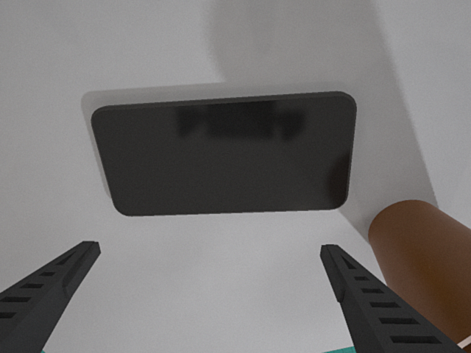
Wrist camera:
Q1. I want to touch the phone at 228,154. How should I move, in my own frame, in mm?
A1. right: 5, up: 11, forward: 77

Q2. For a student exercise: find the displacement, in the gripper frame, from the fingertips to the cup at 427,264. Measure in mm.
A2. right: 104, down: 26, forward: 20

Q3. What move do the gripper fingers need, in their own frame, to reach point 369,133, in mm?
A3. right: 92, up: 23, forward: 82

Q4. What planar move lines the claw up with point 451,79, no forward motion, in mm?
A4. right: 131, up: 55

Q5. Which side would I find point 190,225 on relative to my fingers, left or right?
A5. left

Q6. How far forward along the gripper's pointing direction does point 190,225 sit relative to the gripper's fingertips, in mm? Leave out the unit.
A6. 86

Q7. What forward distance along the approach axis separates the fingertips from point 451,79, in mm? Leave out the unit.
A7. 81

